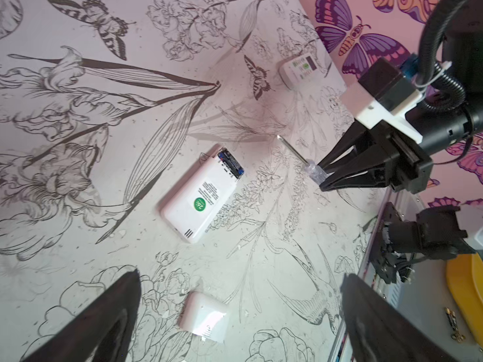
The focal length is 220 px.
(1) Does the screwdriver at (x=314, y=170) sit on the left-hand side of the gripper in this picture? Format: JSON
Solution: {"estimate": false}
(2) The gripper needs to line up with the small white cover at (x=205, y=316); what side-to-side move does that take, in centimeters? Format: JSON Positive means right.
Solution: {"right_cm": -3.6}
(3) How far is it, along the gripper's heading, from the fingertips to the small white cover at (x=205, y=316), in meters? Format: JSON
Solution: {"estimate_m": 0.085}
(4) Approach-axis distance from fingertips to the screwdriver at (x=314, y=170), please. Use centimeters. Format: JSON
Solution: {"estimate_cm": 17.0}
